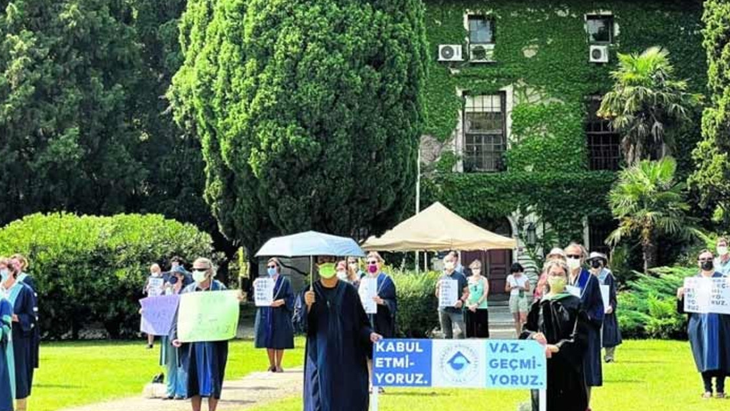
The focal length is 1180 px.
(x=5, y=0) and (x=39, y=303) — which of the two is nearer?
(x=39, y=303)

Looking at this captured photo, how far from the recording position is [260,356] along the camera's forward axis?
2376cm

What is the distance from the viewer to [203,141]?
31747 millimetres

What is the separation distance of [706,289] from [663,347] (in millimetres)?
8469

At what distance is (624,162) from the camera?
1456 inches

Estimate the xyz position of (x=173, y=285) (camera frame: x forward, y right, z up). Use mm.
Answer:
(21884, -3559, -1486)

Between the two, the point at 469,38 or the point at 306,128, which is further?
the point at 469,38

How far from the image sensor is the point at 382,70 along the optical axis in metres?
30.6

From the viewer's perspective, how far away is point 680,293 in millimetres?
17034

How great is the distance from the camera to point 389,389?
17.8m

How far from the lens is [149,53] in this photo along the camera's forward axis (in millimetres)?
37471

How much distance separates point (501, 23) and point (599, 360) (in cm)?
2511

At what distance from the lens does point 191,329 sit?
13915 mm

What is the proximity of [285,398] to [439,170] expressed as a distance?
21.7 meters

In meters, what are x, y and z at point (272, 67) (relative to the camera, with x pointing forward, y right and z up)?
(30.21, -2.38, 3.54)

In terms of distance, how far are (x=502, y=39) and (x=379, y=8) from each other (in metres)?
8.40

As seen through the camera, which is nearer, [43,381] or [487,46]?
[43,381]

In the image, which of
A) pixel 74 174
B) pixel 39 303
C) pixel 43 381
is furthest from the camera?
pixel 74 174

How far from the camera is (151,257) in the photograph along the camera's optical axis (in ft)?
95.1

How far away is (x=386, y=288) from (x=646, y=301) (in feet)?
34.7

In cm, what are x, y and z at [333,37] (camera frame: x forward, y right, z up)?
(3007, -81, 430)

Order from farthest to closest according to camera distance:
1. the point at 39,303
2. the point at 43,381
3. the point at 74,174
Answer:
the point at 74,174 → the point at 39,303 → the point at 43,381

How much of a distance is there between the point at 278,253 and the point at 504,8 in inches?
963
